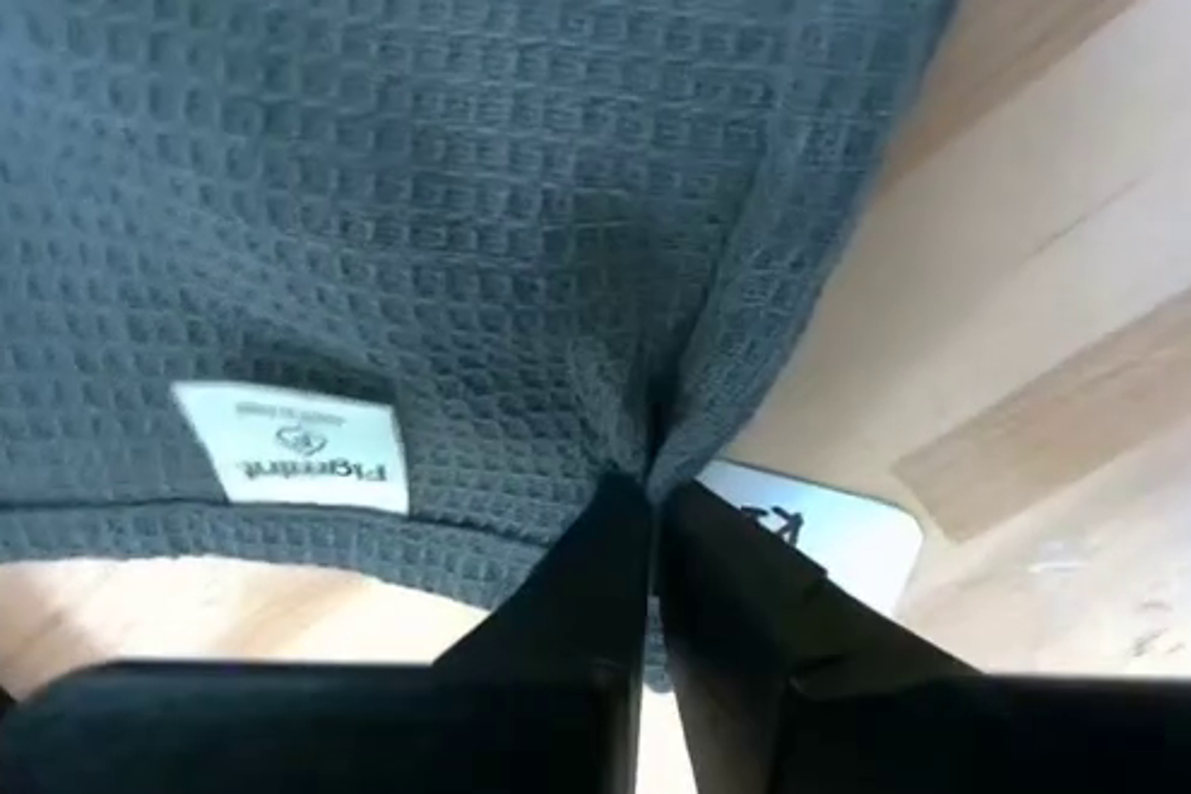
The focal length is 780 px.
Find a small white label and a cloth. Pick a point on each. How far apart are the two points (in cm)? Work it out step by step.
Small white label: at (304, 448), depth ~ 11.5 cm
Cloth: at (443, 179), depth ~ 9.6 cm
Difference in the image plane ~ 4.2 cm
Depth difference = 11.5 - 9.6 = 1.9 cm
Straight-line distance = sqrt(difference in the image plane**2 + depth difference**2) = sqrt(4.2**2 + 1.9**2) = 4.6 cm
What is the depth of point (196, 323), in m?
0.109
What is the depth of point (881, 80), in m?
0.086
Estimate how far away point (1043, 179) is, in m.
0.084
